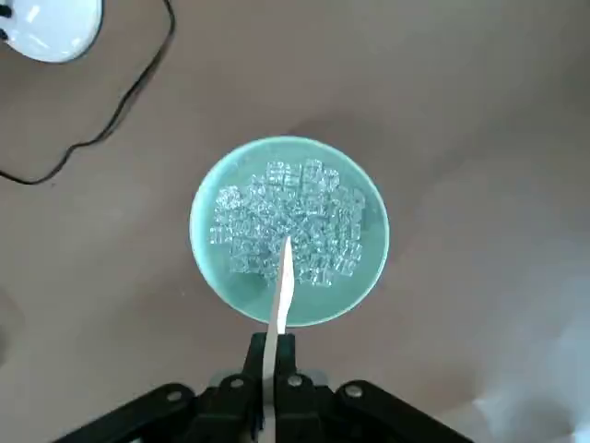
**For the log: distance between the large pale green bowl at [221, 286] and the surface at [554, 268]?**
About 40.3 centimetres.

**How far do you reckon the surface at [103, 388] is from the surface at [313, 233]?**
About 44.7 centimetres.

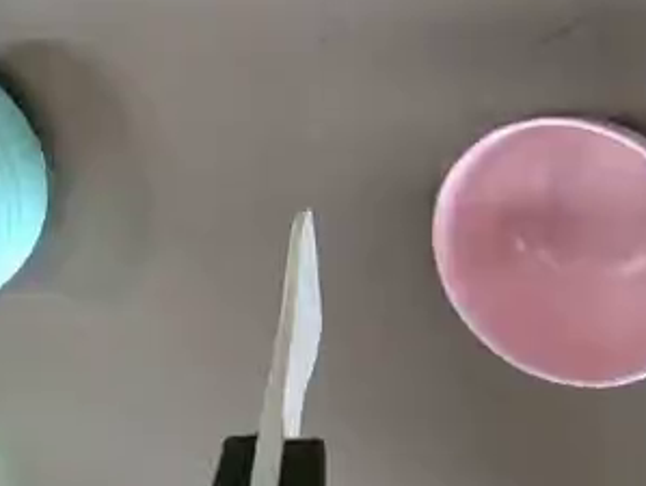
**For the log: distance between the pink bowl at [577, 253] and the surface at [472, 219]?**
About 5.3 centimetres.

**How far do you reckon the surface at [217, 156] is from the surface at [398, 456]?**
About 21.8 centimetres.

